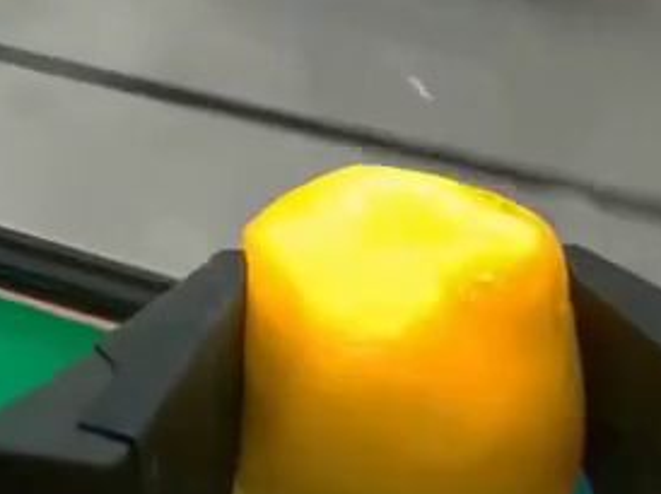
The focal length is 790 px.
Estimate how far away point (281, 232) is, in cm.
9.5
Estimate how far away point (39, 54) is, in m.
1.981
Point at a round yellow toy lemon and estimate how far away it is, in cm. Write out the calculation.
Location: (401, 362)
Edges: (244, 370), (581, 390)
Apparent size = √((581 - 244)² + (390 - 370)²) = 338 px
Real size ≈ 3.8 cm
Distance from the camera = focal length × real size / apparent size = 790 × 3.8 / 338 = 8.9 cm
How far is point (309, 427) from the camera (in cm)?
8.5
